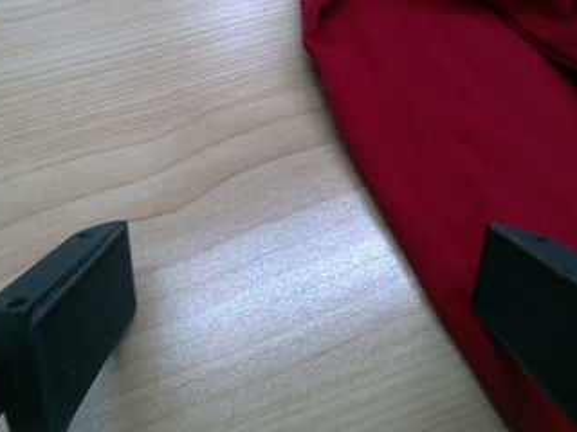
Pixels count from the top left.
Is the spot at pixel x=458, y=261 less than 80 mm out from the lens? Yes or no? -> no
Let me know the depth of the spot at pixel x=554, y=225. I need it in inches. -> I'd say 3.9 in.
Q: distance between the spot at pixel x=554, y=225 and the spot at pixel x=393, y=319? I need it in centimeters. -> Somewhere around 4.6 cm.
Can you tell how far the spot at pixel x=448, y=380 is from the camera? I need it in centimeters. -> Estimated at 9.4 cm.
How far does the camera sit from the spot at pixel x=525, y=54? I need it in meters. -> Maybe 0.144 m.
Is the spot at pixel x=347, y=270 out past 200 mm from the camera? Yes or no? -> no
